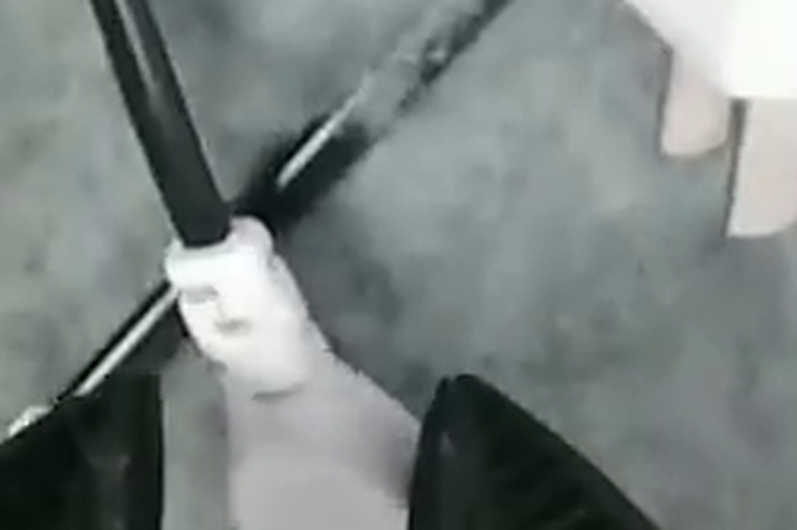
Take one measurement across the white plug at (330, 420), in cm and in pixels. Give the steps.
Real size ≈ 1.7 cm
Edges: (231, 445), (400, 404)
Apparent size = √((400 − 231)² + (445 − 404)²) = 174 px
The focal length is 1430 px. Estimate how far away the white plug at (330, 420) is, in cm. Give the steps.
Distance from the camera = focal length × real size / apparent size = 1430 × 1.7 / 174 = 14.0 cm
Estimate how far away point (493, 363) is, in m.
0.14
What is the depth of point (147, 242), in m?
0.13
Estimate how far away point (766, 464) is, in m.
0.15
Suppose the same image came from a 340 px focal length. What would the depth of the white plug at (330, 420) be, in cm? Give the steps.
Distance from the camera = focal length × real size / apparent size = 340 × 1.7 / 174 = 3.3 cm
